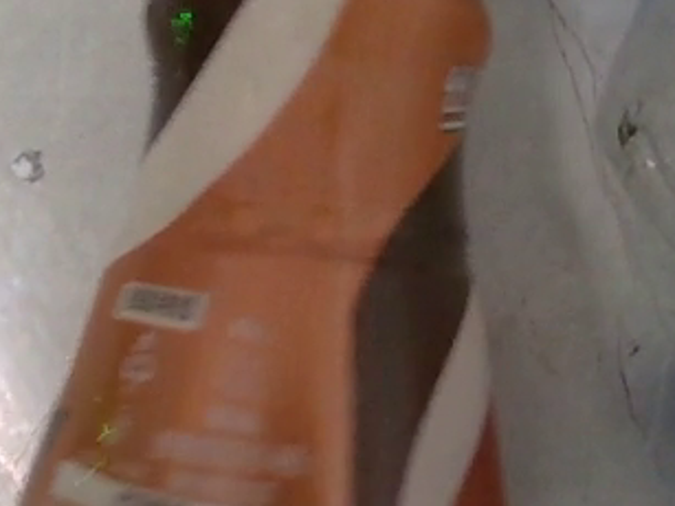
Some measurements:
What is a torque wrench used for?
It is used to tighten a bolt or nut to a specific torque.
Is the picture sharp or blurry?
Blurry and grainy.
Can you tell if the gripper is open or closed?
No, the gripper's fingers can't be clearly made out in this photo, so I can't tell.
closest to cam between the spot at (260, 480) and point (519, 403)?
the spot at (260, 480)
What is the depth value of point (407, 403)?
7.7 cm
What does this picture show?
It is a blurry close-up of an orange printed package or wrapper with cream and dark brown bands, lying on a pale grey surface.
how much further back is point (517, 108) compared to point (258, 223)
4.1 cm
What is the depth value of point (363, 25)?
8.1 cm
